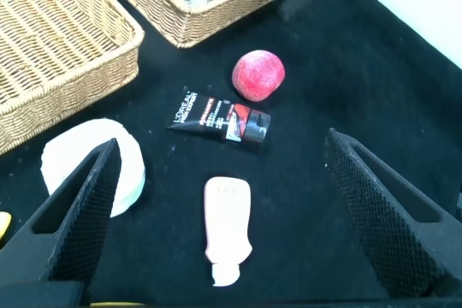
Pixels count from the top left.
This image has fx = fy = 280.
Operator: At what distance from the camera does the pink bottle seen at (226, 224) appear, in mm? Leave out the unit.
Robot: 299
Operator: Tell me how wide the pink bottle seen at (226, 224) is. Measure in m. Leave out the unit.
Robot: 0.047
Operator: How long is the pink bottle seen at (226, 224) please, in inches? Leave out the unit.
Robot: 4.5
